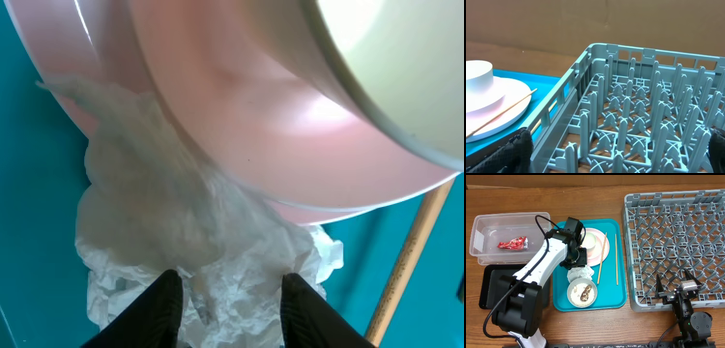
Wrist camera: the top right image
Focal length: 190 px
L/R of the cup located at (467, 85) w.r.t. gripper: Left.
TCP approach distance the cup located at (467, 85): 0.18m.
